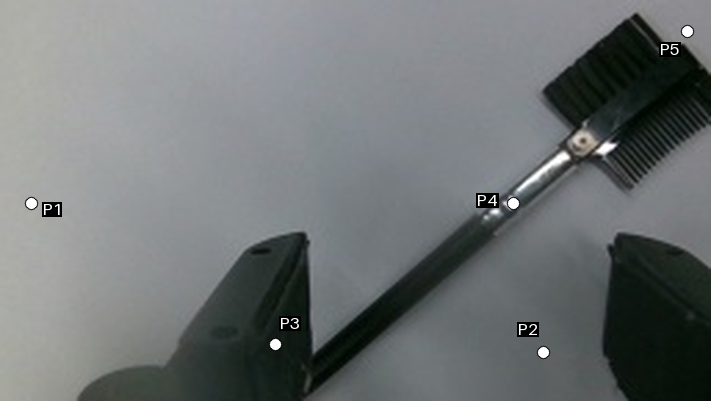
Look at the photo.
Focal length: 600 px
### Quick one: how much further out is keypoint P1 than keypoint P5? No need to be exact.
approx. 0.03 metres

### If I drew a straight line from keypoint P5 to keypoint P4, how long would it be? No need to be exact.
approx. 0.05 metres

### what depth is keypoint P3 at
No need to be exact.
approx. 0.08 metres

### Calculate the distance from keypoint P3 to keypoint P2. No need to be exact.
approx. 0.06 metres

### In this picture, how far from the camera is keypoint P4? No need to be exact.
approx. 0.12 metres

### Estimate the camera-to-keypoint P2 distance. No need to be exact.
approx. 0.11 metres

